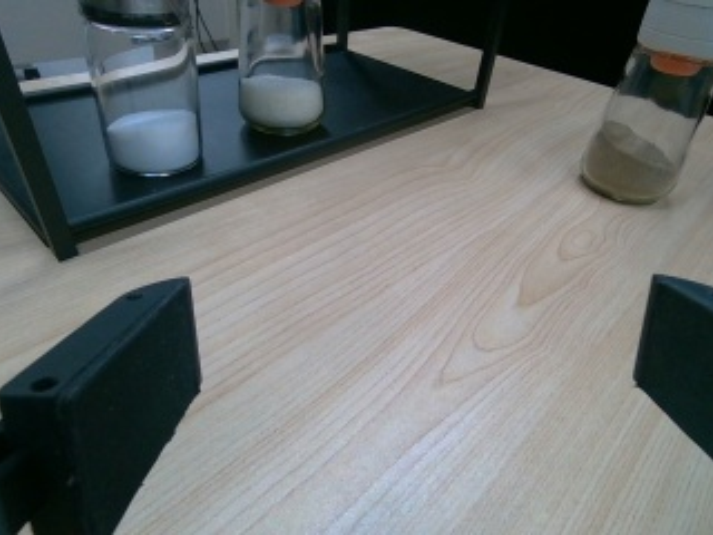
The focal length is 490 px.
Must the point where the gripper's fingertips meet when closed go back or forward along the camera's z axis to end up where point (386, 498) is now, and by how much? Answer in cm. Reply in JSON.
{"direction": "forward", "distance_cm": 7.6}

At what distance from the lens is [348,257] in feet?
1.023

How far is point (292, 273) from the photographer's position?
0.295 m

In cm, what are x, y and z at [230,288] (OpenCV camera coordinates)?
(-7.2, 1.2, 28.0)

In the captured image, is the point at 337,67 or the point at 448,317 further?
the point at 337,67

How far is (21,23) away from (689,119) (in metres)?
1.638

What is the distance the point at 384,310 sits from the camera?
27.5cm

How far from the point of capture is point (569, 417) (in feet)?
0.740

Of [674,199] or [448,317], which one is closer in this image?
[448,317]

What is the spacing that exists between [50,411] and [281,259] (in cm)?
24.7

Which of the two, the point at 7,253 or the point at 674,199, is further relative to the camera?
the point at 674,199

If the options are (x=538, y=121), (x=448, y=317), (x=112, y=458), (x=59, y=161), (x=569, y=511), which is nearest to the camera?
(x=112, y=458)

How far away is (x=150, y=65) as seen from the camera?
0.309 m

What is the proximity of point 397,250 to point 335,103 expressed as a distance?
0.239 metres

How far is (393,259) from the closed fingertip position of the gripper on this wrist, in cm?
20.2

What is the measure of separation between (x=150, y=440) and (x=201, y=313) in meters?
0.190

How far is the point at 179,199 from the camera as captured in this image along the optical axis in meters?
0.335

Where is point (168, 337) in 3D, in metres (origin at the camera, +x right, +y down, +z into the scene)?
(-0.033, 0.012, 0.085)

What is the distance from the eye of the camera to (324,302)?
0.277 m

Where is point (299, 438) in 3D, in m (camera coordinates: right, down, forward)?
(-0.024, 0.073, 0.208)

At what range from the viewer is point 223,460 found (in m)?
0.197

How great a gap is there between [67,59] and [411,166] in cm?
149.1

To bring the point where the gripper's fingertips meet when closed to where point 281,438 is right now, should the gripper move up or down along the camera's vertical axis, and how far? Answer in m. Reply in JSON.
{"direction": "down", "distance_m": 0.065}

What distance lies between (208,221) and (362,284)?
4.67 inches

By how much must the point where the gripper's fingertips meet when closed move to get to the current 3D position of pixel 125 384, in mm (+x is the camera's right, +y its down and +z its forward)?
(-46, 10, -42)

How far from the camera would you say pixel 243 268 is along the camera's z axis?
0.964 ft

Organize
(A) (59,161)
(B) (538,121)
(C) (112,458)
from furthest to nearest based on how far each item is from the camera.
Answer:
1. (B) (538,121)
2. (A) (59,161)
3. (C) (112,458)
